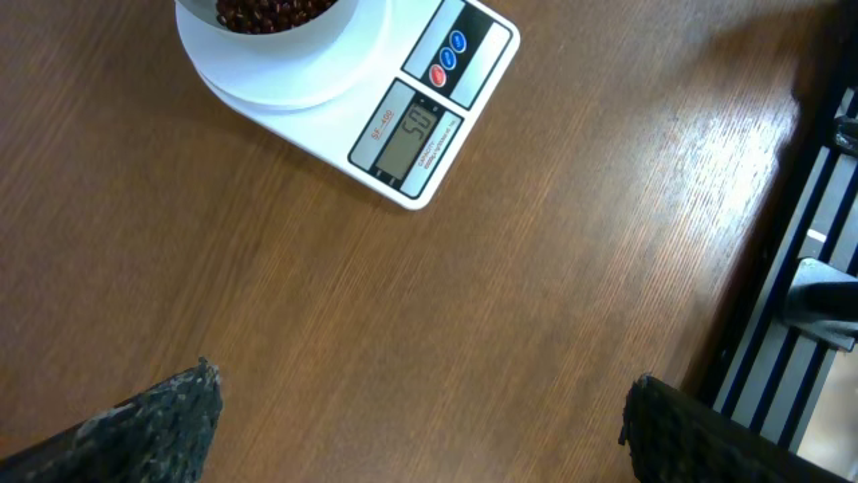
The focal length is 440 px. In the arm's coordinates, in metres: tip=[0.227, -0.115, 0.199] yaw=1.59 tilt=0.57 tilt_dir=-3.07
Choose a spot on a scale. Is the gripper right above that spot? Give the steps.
Scale: at (370, 93)
Going straight down, the gripper lands at: (438, 325)
Offset right in the image: about -0.048 m
Offset up in the image: about 0.157 m
Image right, in the arm's axes = (cos(yaw), sin(yaw)) = (cos(1.59), sin(1.59)) = (-0.019, 1.000)
Image up, in the arm's axes = (-sin(yaw), cos(yaw)) = (-1.000, -0.019)
Move = offset right * image right + offset up * image up = -0.048 * (-0.019, 1.000) + 0.157 * (-1.000, -0.019) = (-0.156, -0.051) m
New position = tip + move = (0.227, -0.115) + (-0.156, -0.051) = (0.071, -0.166) m
Distance to move = sqrt((-0.156)^2 + (-0.051)^2) = 0.164 m
Lined up (within 0.02 m)? 0.164 >= 0.02, so no
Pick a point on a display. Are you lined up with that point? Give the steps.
Display: at (412, 133)
Going straight down, the gripper lands at: (438, 325)
Offset right in the image: about -0.019 m
Offset up in the image: about 0.130 m
Image right, in the arm's axes = (cos(yaw), sin(yaw)) = (cos(1.59), sin(1.59)) = (-0.019, 1.000)
Image up, in the arm's axes = (-sin(yaw), cos(yaw)) = (-1.000, -0.019)
Move = offset right * image right + offset up * image up = -0.019 * (-0.019, 1.000) + 0.130 * (-1.000, -0.019) = (-0.130, -0.021) m
New position = tip + move = (0.227, -0.115) + (-0.130, -0.021) = (0.097, -0.136) m
Distance to move = sqrt((-0.130)^2 + (-0.021)^2) = 0.132 m
Lined up (within 0.02 m)? 0.132 >= 0.02, so no
